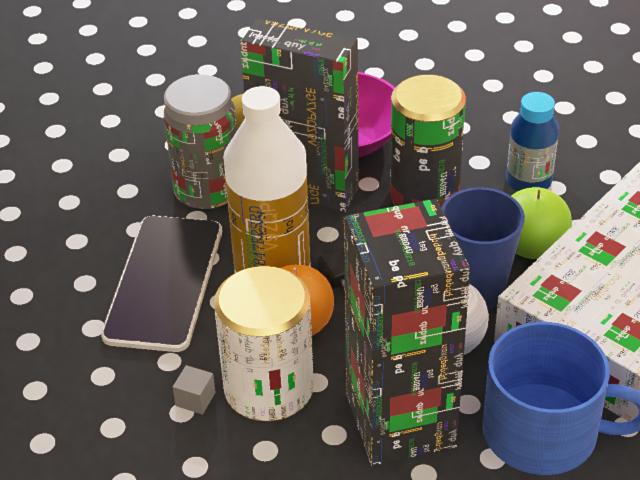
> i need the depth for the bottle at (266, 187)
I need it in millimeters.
1060 millimeters.
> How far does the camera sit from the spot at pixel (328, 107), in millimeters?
1151 millimeters.
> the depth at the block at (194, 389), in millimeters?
1047 millimeters.
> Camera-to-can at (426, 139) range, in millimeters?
1154 millimeters.
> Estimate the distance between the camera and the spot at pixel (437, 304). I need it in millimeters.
908 millimeters.
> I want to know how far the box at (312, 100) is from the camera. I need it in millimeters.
1153 millimeters.
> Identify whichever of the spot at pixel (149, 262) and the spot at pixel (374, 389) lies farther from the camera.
The spot at pixel (149, 262).
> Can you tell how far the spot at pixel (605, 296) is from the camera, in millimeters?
1065 millimeters.
